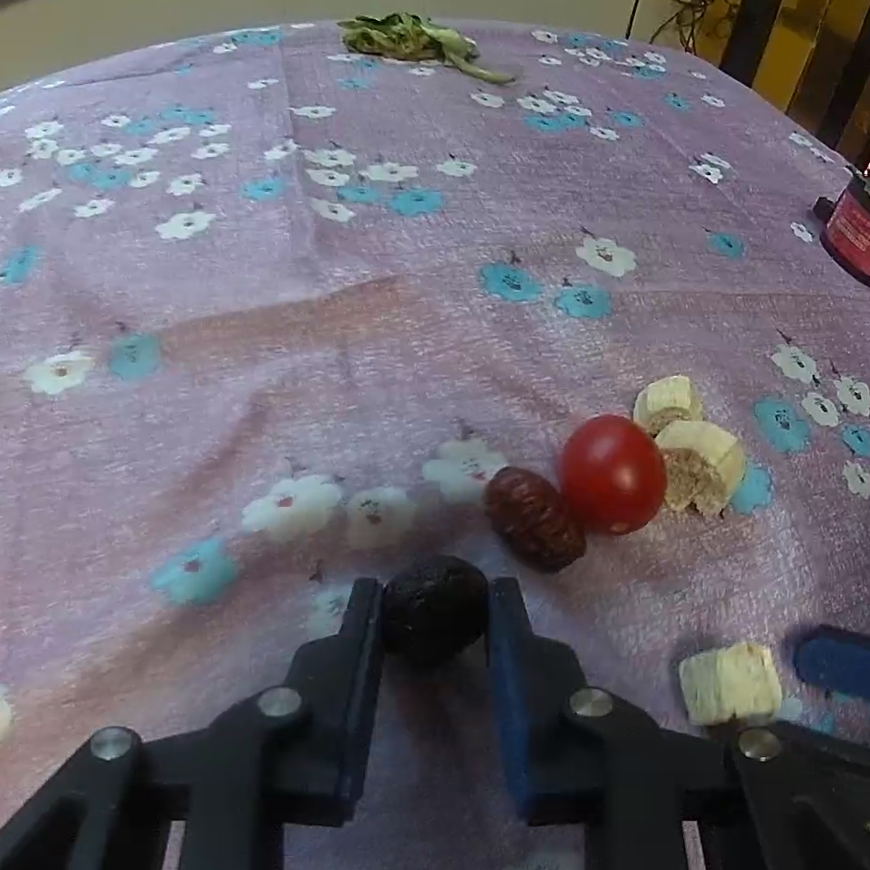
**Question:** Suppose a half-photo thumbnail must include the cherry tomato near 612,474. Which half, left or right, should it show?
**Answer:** right

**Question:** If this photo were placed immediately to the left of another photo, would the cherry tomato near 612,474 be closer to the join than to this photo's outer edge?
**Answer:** yes

